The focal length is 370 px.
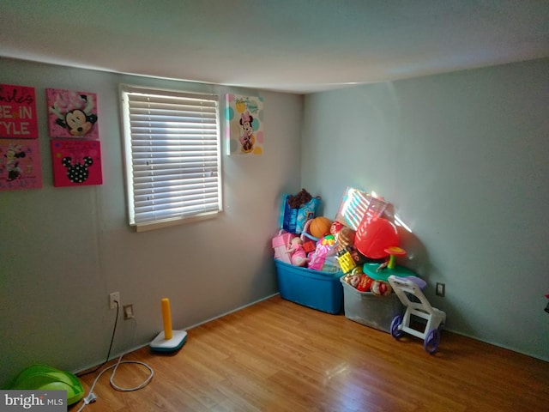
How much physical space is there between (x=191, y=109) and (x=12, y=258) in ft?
5.20

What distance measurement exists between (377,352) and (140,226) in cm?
195

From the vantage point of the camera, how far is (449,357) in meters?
2.61

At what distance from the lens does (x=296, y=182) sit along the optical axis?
3.94m

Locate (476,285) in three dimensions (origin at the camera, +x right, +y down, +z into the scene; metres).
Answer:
(1.54, 0.60, 2.81)

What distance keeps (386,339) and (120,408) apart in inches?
75.3

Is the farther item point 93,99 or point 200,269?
point 200,269

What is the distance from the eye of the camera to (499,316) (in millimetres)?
2729

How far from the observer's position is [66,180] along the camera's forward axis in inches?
91.7

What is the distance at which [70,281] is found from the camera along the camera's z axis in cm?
242

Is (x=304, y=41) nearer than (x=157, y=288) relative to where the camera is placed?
Yes

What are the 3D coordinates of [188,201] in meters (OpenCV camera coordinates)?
(-0.70, -0.04, 3.00)

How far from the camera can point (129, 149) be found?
2.62 metres

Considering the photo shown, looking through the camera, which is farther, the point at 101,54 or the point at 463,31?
the point at 101,54

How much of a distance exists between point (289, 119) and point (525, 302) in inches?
99.2

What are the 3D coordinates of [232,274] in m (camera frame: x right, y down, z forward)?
(-0.38, 0.63, 3.41)

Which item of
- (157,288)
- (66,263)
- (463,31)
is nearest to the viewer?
(463,31)

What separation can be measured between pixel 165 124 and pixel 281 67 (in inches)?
39.1

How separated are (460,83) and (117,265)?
283 cm

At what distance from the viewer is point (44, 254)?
2299 millimetres

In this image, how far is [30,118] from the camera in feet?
7.13

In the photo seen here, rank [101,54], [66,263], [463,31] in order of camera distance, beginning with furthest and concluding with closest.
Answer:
[66,263] > [101,54] > [463,31]

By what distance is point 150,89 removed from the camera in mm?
2670
